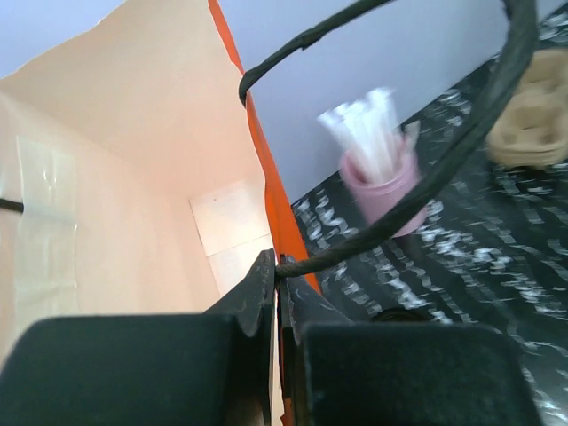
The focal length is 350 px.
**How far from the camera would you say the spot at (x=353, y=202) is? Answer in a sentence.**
From the lens, the spot at (x=353, y=202) is about 68.3 centimeters away.

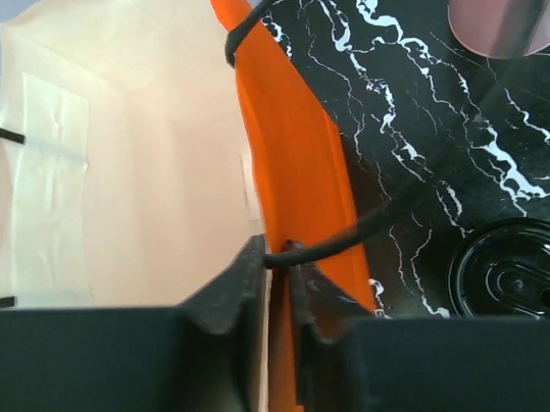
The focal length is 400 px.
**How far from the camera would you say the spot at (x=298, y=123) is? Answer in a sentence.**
From the lens, the spot at (x=298, y=123) is about 21.4 centimeters away.

